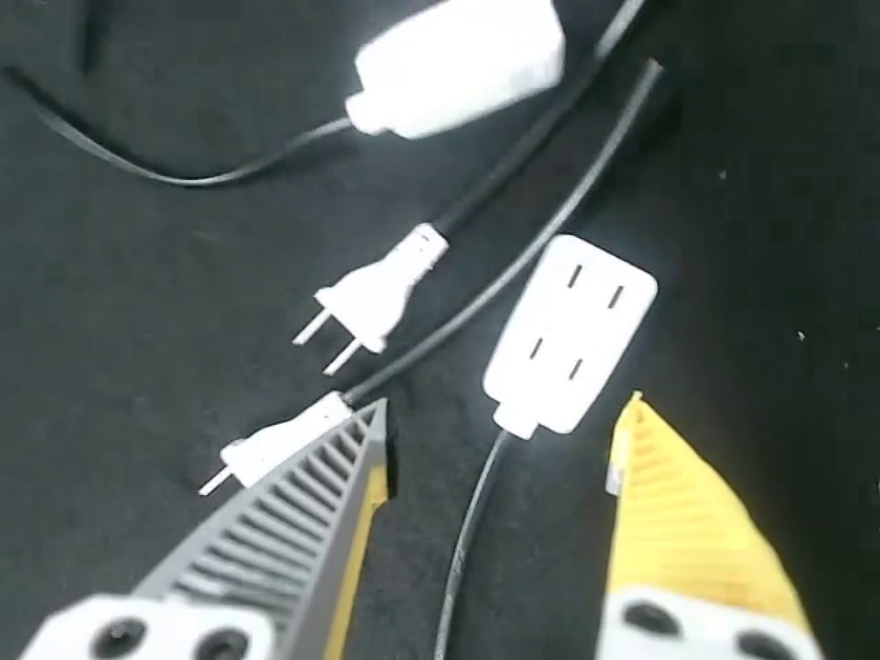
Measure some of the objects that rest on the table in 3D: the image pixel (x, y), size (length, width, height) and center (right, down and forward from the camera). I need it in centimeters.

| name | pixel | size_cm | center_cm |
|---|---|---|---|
| white electrical plug | [582, 305] | [5.4, 2.9, 2.0] | [3.2, 0.4, 17.2] |

